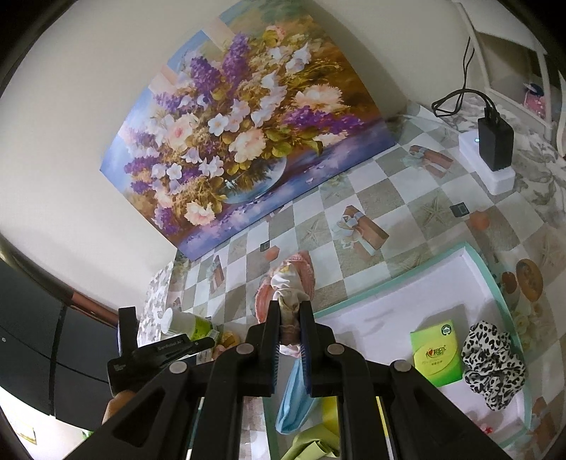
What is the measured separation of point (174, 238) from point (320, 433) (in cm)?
55.3

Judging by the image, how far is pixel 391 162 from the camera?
326 mm

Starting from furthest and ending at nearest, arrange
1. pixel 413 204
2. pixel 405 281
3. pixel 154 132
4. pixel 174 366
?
pixel 154 132 > pixel 413 204 > pixel 405 281 > pixel 174 366

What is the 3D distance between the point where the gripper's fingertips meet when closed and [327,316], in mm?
143

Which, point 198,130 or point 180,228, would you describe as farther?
point 180,228

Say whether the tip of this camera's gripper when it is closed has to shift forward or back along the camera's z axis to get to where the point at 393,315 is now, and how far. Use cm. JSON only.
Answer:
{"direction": "forward", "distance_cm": 8.9}

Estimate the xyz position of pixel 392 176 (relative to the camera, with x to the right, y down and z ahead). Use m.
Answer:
(0.172, -0.119, 0.309)

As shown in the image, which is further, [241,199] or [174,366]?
[241,199]

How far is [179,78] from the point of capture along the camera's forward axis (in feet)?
0.891

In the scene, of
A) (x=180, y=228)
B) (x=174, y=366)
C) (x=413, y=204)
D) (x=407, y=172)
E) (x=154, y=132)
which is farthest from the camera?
(x=180, y=228)

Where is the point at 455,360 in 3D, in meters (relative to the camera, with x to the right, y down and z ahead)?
(0.156, 0.102, 0.136)

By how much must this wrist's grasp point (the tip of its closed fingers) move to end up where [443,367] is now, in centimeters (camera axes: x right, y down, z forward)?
(14.4, 7.3, 1.1)

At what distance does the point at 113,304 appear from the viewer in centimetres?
110.4

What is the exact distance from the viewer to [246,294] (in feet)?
1.278

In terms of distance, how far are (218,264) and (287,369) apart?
31.5 cm

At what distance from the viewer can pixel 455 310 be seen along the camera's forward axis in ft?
0.571

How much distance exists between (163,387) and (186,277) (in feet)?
1.899

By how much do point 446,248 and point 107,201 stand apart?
0.852 metres

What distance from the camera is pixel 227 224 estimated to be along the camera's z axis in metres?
0.494

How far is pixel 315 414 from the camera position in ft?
0.628

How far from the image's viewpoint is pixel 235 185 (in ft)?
1.404

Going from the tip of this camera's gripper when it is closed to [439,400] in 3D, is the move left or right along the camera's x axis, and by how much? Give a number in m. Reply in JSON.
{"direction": "right", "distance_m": 0.046}

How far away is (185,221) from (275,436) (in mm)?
490

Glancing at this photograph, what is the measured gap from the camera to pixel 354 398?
5.0cm

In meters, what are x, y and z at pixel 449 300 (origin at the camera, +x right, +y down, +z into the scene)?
(0.177, 0.055, 0.184)

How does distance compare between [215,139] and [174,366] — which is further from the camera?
[215,139]

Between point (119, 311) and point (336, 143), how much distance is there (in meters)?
0.444
